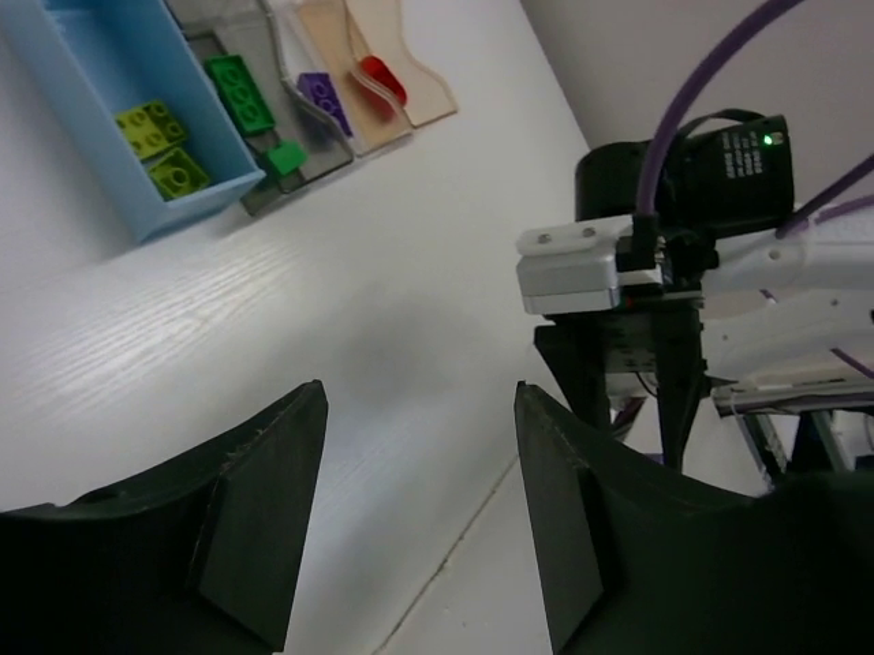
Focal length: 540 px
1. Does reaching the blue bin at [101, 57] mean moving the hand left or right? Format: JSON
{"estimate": "left"}
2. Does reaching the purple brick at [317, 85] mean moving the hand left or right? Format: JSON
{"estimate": "left"}
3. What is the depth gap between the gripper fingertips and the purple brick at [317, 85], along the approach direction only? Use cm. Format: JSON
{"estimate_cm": 39.6}
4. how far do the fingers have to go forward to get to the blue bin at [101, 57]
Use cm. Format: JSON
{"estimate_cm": 31.2}
